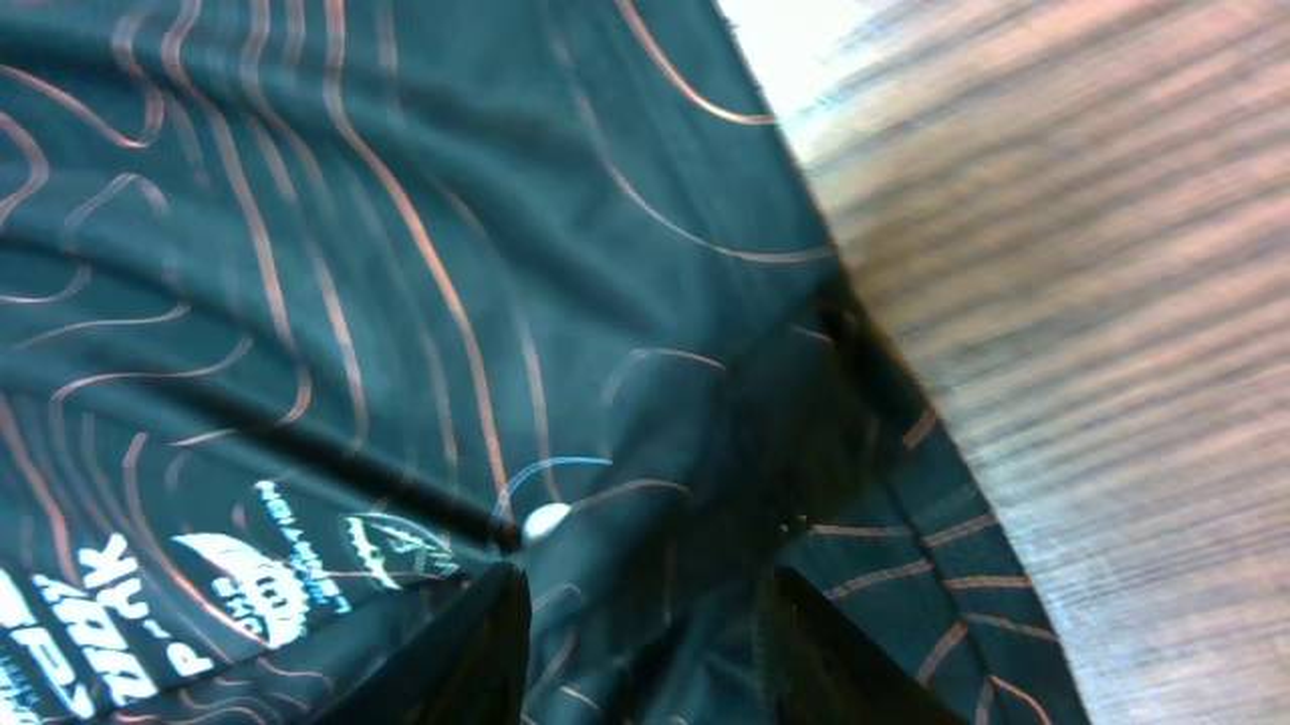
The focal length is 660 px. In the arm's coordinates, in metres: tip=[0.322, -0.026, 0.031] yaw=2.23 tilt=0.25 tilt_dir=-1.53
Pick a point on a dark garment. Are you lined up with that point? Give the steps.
Dark garment: at (424, 291)
Going straight down, the gripper lands at: (678, 482)
Offset right in the picture ≈ -0.054 m
Offset up in the picture ≈ 0.036 m
Picture right, in the arm's axes = (cos(yaw), sin(yaw)) = (cos(2.23), sin(2.23)) = (-0.612, 0.790)
Picture up, in the arm's axes = (-sin(yaw), cos(yaw)) = (-0.790, -0.612)
Move = offset right × picture right + offset up × picture up = -0.054 × (-0.612, 0.790) + 0.036 × (-0.790, -0.612) = (0.005, -0.065) m
Target = tip + move = (0.322, -0.026) + (0.005, -0.065) = (0.327, -0.091) m
Distance to move = √(0.005² + (-0.065)²) = 0.065 m
Lined up (within 0.02 m)? 0.065 ≥ 0.02, so no
